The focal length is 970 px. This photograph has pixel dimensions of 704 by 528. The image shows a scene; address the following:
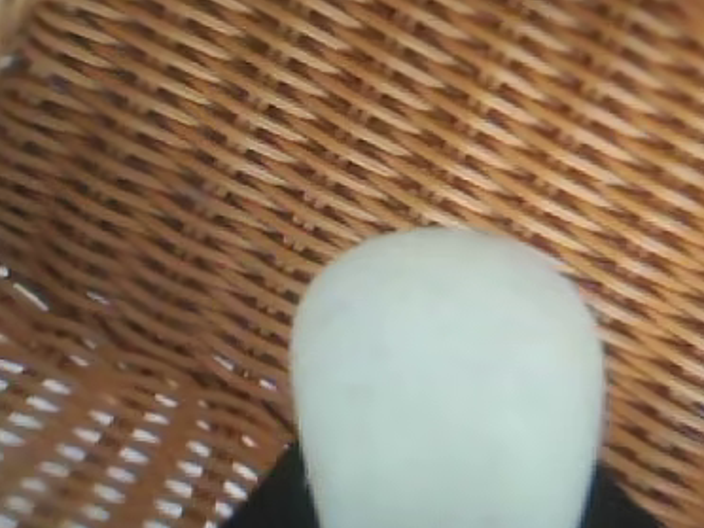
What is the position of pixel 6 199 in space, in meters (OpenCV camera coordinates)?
(-0.075, -0.014, 0.221)

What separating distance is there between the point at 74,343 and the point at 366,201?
72 mm

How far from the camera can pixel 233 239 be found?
0.212m

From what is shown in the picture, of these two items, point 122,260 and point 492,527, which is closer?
point 492,527

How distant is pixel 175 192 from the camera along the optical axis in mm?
214

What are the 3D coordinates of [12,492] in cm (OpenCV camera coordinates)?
(-6.2, 4.2, 18.9)

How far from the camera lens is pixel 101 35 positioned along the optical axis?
0.208 m

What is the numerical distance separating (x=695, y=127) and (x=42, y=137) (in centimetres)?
13.8

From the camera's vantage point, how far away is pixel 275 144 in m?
0.207

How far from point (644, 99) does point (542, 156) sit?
2.3 cm

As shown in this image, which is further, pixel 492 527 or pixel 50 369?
pixel 50 369

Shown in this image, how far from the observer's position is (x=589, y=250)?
19.7 centimetres

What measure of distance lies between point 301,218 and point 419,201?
0.084 ft

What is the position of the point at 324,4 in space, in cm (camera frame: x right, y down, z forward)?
(-0.6, -5.3, 19.8)

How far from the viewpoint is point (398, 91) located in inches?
7.81

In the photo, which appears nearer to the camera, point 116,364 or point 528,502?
point 528,502

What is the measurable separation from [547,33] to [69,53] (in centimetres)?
10.1

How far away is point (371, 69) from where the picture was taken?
0.200 m

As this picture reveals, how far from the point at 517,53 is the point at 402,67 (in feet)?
0.078

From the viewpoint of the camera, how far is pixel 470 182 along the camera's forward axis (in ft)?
0.657

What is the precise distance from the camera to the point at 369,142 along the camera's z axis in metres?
0.202
